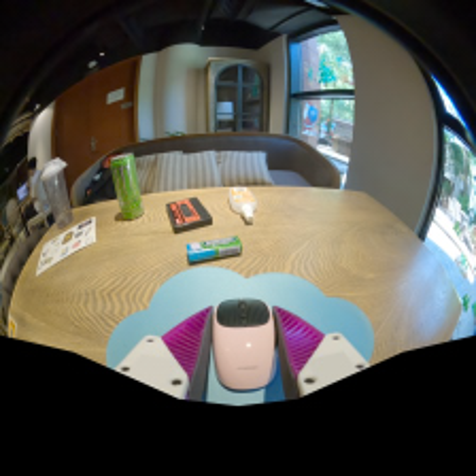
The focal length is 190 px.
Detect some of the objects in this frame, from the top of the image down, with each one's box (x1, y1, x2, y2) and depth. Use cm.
1. glass door cabinet: [206, 60, 268, 132]; 185.5 cm
2. brown sofa: [70, 132, 340, 206]; 134.4 cm
3. striped cushion: [217, 151, 274, 187]; 111.3 cm
4. striped cushion: [183, 151, 221, 189]; 107.8 cm
5. striped cushion: [153, 151, 187, 191]; 108.1 cm
6. green can: [110, 153, 144, 221]; 32.0 cm
7. striped cushion: [136, 155, 157, 193]; 115.9 cm
8. clear plastic bottle: [230, 187, 257, 223]; 40.2 cm
9. black red cassette tape: [166, 198, 212, 234]; 37.2 cm
10. blue green toothpaste box: [187, 236, 242, 264]; 27.6 cm
11. blue cloud-shaped mat: [106, 268, 374, 406]; 23.1 cm

